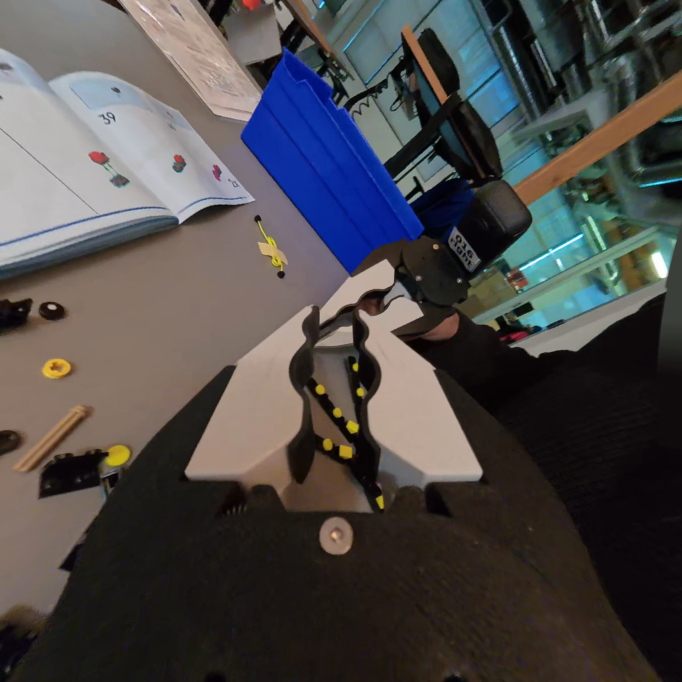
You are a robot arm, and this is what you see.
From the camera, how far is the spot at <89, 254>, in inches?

It's 5.9 inches away.

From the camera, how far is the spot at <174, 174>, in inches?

It's 8.2 inches away.

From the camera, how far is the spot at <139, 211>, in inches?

It's 6.4 inches away.

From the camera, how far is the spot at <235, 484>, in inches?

It's 2.5 inches away.

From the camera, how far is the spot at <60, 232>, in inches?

It's 5.0 inches away.

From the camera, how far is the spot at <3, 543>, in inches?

It's 3.5 inches away.

